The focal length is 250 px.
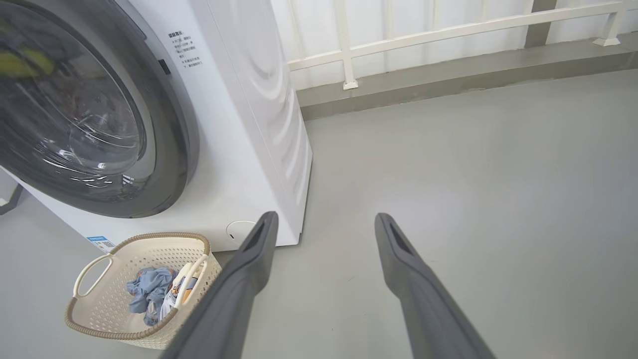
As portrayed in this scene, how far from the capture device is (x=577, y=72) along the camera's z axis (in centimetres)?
90.7

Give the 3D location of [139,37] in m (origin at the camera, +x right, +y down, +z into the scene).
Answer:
(-0.228, -0.180, 0.305)

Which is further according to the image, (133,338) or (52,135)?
(52,135)

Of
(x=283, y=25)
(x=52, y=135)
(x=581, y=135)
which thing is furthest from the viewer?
(x=283, y=25)

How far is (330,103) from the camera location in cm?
109.9

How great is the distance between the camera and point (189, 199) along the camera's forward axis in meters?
0.504

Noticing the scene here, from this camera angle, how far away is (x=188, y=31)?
0.309m

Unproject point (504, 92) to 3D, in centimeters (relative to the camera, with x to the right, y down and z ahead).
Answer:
(74.1, -33.8, 95.3)

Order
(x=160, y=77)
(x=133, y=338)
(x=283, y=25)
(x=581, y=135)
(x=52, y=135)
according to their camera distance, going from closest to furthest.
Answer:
(x=160, y=77)
(x=133, y=338)
(x=52, y=135)
(x=581, y=135)
(x=283, y=25)

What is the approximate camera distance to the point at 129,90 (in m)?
0.338

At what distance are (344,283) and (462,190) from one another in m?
0.379

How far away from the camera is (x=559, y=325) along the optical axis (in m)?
0.362

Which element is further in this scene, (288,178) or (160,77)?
(288,178)

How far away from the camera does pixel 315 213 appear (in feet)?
2.236

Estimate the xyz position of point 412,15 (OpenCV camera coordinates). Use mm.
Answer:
(388, -668, 990)

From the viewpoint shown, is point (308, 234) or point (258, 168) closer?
point (258, 168)

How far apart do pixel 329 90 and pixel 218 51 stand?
0.886 m

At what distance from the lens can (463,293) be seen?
43.7 cm

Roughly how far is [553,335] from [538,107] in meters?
0.778

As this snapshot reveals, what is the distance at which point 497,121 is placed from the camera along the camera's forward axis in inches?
31.91

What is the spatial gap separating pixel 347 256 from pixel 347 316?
12.9 cm

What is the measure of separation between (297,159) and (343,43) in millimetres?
652

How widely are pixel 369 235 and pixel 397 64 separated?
944 mm
